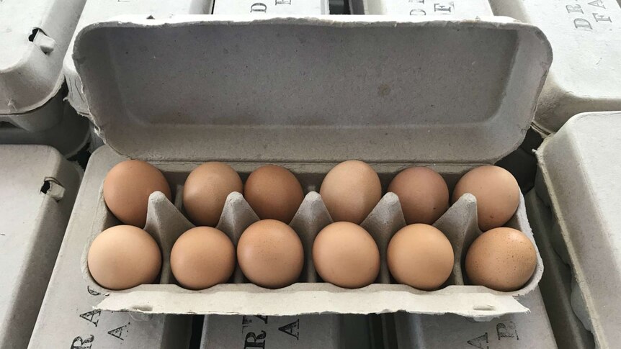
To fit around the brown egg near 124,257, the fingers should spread 1.8 inches.
